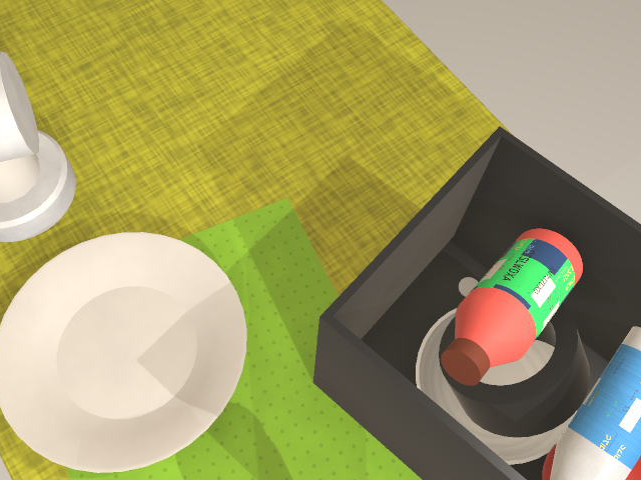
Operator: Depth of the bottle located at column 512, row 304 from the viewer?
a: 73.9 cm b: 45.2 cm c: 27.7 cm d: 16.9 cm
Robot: b
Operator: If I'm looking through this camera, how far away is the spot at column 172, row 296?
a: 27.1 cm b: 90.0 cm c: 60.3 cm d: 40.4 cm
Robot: c
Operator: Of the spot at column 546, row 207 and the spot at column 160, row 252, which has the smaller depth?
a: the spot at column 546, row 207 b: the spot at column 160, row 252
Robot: a
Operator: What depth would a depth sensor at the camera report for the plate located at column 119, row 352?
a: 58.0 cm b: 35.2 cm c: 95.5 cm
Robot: a
